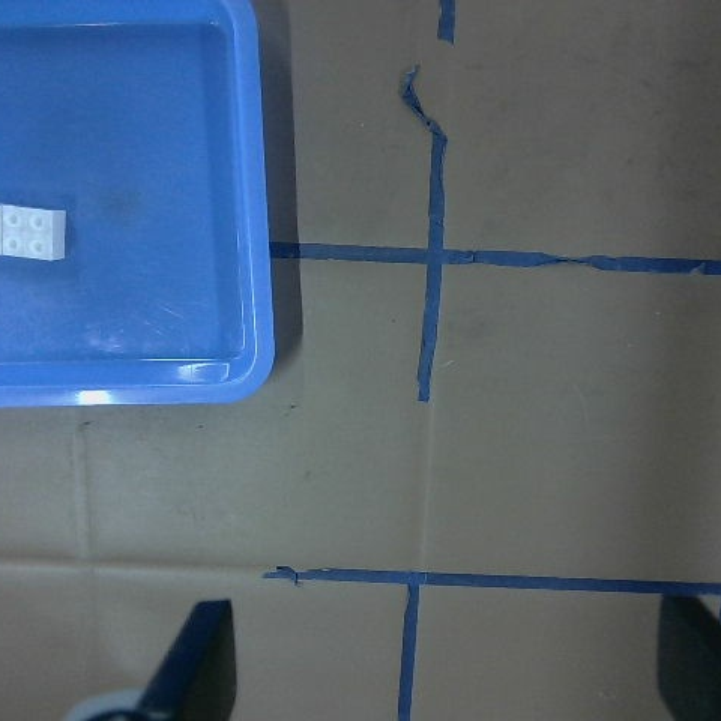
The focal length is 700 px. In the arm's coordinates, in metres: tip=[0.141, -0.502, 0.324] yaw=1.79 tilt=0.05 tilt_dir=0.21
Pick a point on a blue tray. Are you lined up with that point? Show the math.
Blue tray: at (105, 111)
Going straight down, the gripper lands at: (409, 367)
Offset right in the picture ≈ -0.191 m
Offset up in the picture ≈ 0.174 m
Picture right, in the arm's axes = (cos(yaw), sin(yaw)) = (cos(1.79), sin(1.79)) = (-0.217, 0.976)
Picture up, in the arm's axes = (-sin(yaw), cos(yaw)) = (-0.976, -0.217)
Move = offset right × picture right + offset up × picture up = -0.191 × (-0.217, 0.976) + 0.174 × (-0.976, -0.217) = (-0.128, -0.224) m
Target = tip + move = (0.141, -0.502) + (-0.128, -0.224) = (0.013, -0.726) m
Length of the move = √((-0.128)² + (-0.224)²) = 0.258 m
Lined up (within 0.02 m)? 0.258 ≥ 0.02, so no
